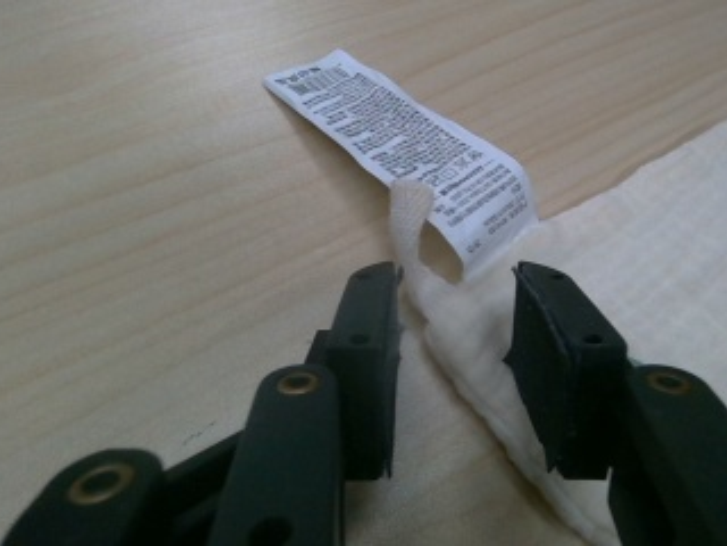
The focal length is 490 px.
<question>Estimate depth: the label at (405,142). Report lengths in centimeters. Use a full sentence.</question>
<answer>The image puts the label at (405,142) at a depth of 14.2 centimeters.</answer>
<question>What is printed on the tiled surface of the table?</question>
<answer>The table isn't tiled; it has a wood-grain surface</answer>
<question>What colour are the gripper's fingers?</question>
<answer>The gripper's fingers are black.</answer>
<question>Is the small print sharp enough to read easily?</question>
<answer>No, it's too blurry</answer>
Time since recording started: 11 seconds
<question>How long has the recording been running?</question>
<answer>11 seconds</answer>
